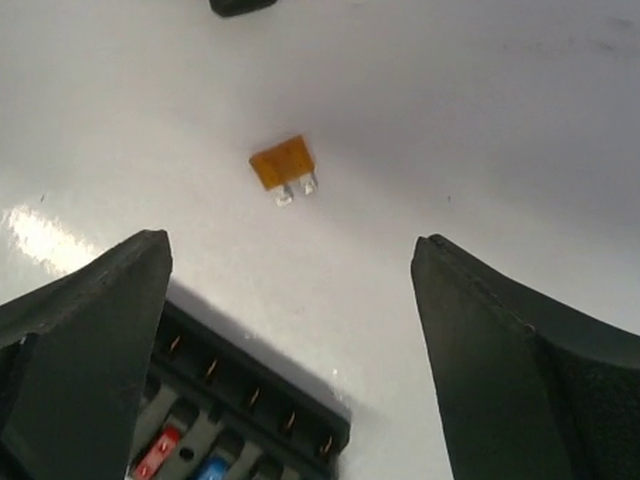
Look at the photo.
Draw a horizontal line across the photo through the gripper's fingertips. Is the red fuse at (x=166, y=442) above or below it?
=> Below.
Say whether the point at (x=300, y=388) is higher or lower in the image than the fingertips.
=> Lower.
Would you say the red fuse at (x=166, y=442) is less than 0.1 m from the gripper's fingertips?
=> Yes.
